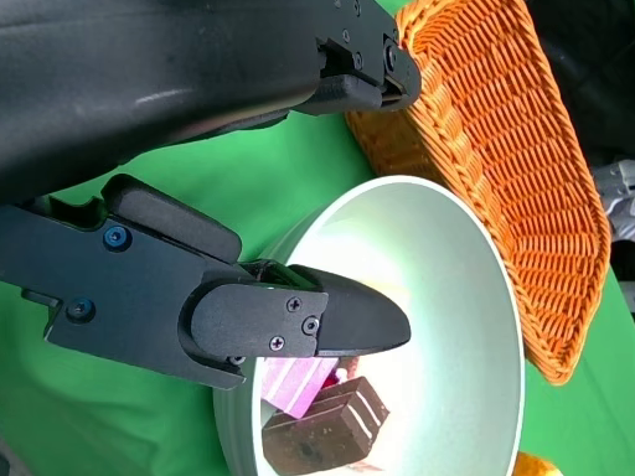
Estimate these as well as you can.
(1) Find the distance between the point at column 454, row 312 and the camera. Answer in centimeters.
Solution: 31.9
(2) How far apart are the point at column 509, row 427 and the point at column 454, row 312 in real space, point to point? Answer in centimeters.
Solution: 7.5
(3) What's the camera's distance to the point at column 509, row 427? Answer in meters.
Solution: 0.285
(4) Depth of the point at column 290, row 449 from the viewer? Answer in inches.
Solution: 10.1
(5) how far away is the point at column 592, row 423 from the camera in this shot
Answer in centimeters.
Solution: 57.3
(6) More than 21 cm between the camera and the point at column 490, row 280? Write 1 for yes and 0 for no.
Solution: 1
